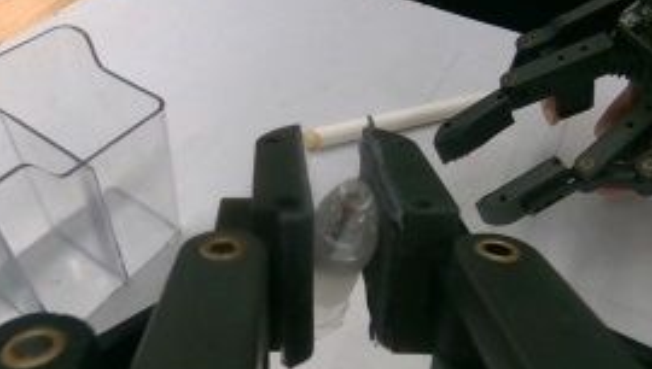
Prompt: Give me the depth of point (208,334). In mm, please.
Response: 62 mm

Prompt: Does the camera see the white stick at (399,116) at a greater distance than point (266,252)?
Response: yes

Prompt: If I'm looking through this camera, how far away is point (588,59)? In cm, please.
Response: 25.0 cm

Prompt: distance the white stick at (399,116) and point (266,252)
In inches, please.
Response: 11.3 in

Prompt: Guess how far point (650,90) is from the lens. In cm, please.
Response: 23.1 cm

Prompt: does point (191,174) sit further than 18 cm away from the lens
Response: yes

